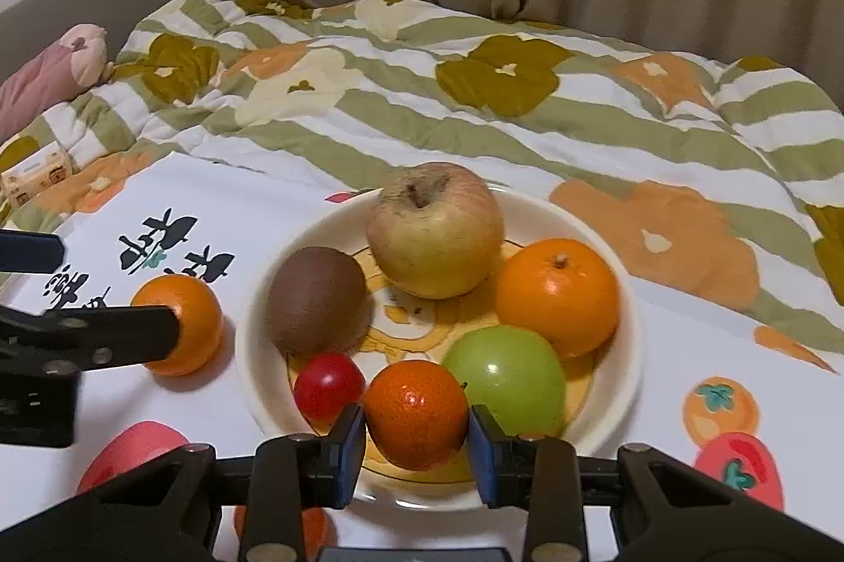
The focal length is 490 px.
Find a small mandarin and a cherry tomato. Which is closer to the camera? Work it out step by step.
Small mandarin: pixel (416, 415), depth: about 13.1 cm
Cherry tomato: pixel (330, 386), depth: about 21.3 cm
Compare the depths: 13.1 < 21.3
Answer: small mandarin
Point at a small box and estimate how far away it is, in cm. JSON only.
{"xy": [38, 171], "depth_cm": 72.2}
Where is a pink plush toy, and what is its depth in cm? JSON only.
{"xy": [47, 77], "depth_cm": 79.7}
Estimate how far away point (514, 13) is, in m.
1.019
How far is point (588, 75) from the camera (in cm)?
70.7
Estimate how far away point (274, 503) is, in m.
0.073
